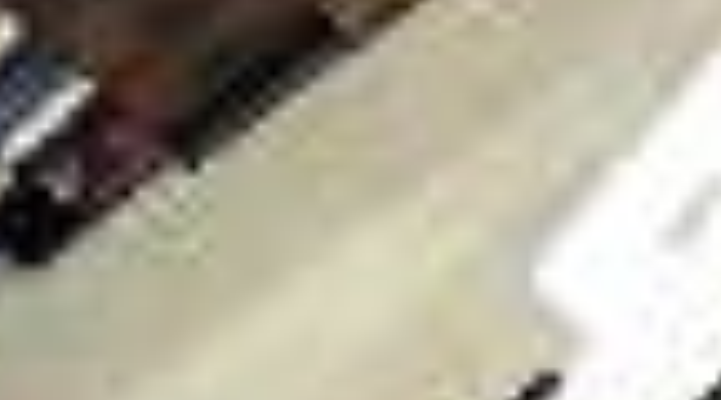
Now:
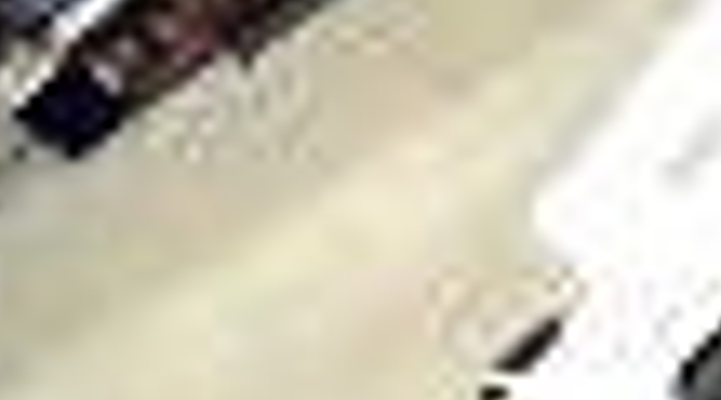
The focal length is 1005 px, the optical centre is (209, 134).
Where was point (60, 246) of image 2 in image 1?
[18, 355]
